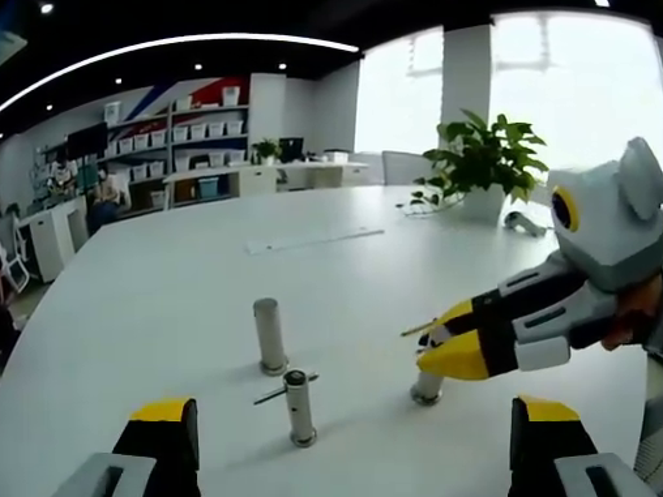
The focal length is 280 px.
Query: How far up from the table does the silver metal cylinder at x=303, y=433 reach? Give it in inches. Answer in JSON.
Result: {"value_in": 2.5}
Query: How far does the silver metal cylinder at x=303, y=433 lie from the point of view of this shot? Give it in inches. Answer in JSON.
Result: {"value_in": 6.1}
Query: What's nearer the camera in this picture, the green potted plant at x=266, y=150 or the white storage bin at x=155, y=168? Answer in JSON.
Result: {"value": "green potted plant"}
